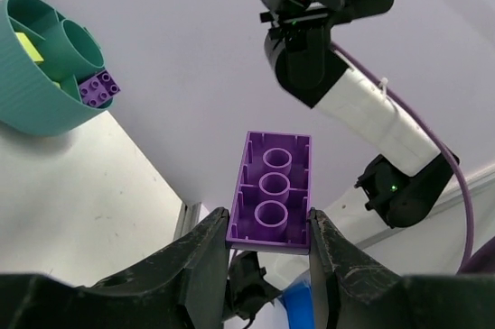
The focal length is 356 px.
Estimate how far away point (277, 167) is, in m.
0.159
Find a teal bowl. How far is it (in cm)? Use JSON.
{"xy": [36, 101], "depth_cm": 37.3}
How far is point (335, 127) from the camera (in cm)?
78.5
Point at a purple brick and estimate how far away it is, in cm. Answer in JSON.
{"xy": [272, 191], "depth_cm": 16.0}
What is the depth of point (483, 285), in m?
0.034
